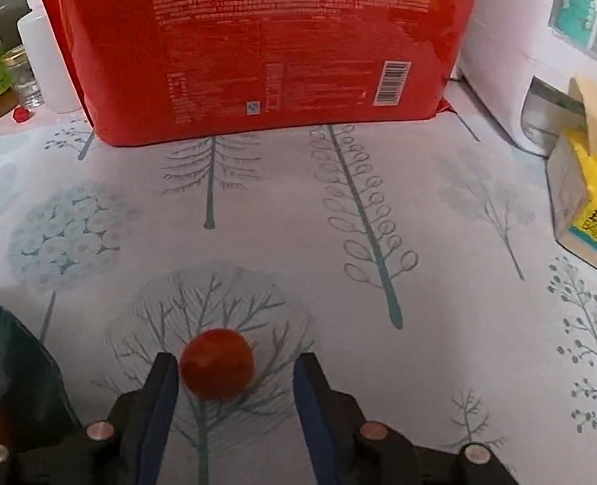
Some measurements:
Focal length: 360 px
Does point (395,234) appear deeper in the image than the small red fruit at (216,362)? (yes/no) Yes.
Report the point-to-point distance between the small red fruit at (216,362) and point (5,83). In cm, please. No need to be exact. Answer in a sentence. I get 38 cm.
Measure the straight-line distance from point (61,323) to point (310,179). In cm, please. No need to be exact. Tell me briefly. Straight line: 16 cm.
How far back from the lens is point (418,224), in cm? No need to be exact. Answer in a sentence. Point (418,224) sits about 20 cm away.
